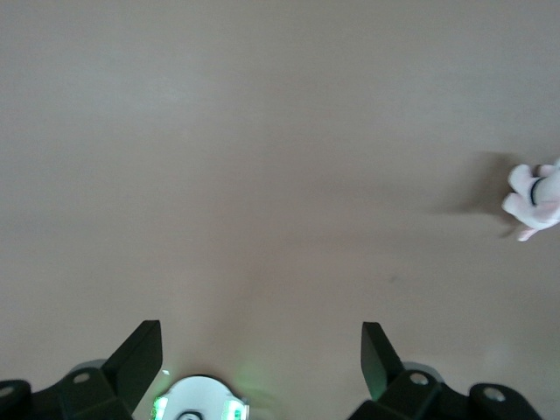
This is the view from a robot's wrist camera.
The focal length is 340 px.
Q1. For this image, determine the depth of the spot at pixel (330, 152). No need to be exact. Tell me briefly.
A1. Somewhere near 0.63 m.

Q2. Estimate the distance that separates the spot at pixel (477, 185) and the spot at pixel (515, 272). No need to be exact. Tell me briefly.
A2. approx 0.21 m

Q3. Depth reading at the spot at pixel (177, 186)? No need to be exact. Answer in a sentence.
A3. The depth is 0.63 m.

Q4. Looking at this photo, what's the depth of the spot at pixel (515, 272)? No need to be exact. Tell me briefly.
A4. 0.70 m, roughly.

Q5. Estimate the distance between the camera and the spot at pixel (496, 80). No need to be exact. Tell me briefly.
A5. 0.61 m from the camera.

